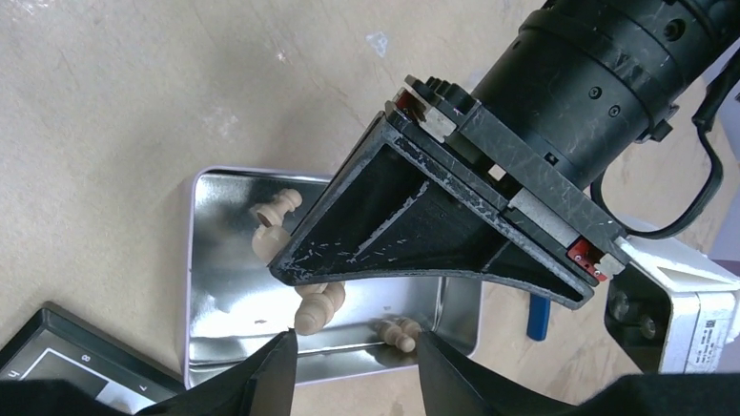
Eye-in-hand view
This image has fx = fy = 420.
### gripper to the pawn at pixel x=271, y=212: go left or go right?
left

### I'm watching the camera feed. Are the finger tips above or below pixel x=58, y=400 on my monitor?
above

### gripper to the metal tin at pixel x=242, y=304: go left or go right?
left

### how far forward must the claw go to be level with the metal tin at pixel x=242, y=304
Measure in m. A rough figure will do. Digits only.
0.08

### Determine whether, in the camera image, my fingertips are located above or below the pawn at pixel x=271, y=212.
below

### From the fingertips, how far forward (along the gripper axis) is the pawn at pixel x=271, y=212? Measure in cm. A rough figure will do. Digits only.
11

